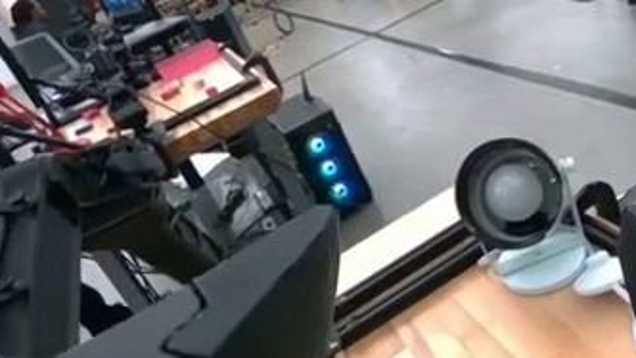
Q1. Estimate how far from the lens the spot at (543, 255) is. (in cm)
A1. 68.8 centimeters

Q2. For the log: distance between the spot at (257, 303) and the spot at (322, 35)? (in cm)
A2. 582.0 centimeters

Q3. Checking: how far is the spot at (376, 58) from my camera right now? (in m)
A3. 4.665 meters

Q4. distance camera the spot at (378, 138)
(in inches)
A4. 134.5 inches

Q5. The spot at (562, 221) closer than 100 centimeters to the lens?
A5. yes

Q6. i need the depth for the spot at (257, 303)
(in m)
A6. 0.073 meters

